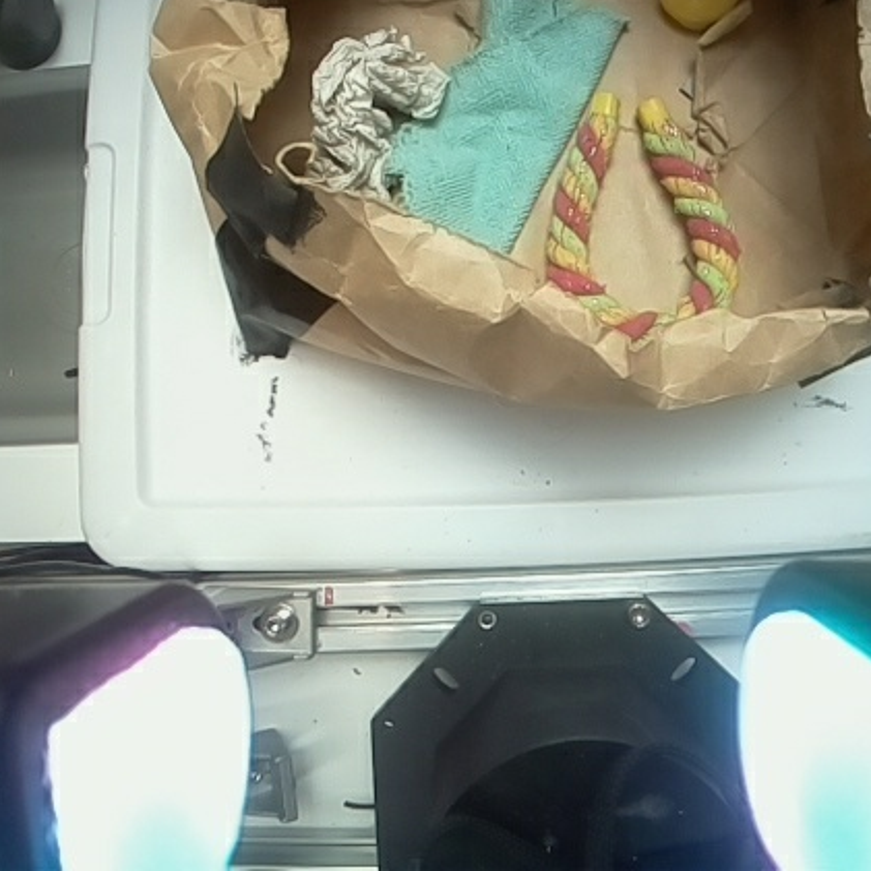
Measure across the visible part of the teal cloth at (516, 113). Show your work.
Actual span ≈ 5.8 cm
Edge pixels: (449, 78), (567, 141)
Span in pixels = √((567 − 449)² + (141 − 78)²) = 134 px
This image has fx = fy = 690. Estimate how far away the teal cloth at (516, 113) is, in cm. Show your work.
Distance = focal length × actual span / span in pixels = 690 × 5.8 / 134 = 29.9 cm
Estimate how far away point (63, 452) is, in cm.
30.3
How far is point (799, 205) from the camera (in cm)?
29.4
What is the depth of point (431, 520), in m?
0.290
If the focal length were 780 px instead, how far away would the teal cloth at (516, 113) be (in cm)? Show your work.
Distance = focal length × actual span / span in pixels = 780 × 5.8 / 134 = 33.8 cm
